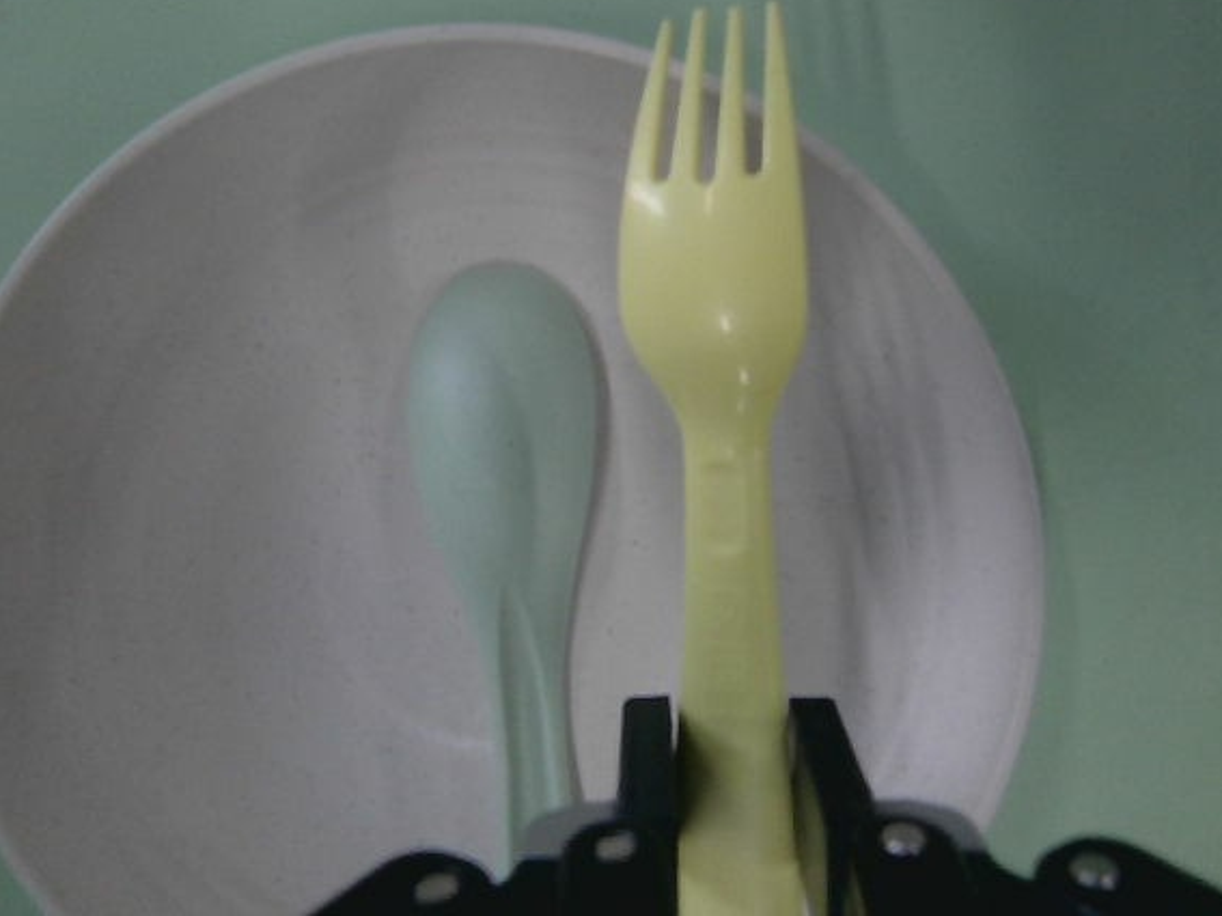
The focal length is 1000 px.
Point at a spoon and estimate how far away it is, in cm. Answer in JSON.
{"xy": [505, 371], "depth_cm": 19.5}
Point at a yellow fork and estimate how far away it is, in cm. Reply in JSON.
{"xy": [710, 253], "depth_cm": 15.1}
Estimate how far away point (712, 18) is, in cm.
19.3
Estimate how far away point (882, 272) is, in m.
0.182
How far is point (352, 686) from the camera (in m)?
0.203
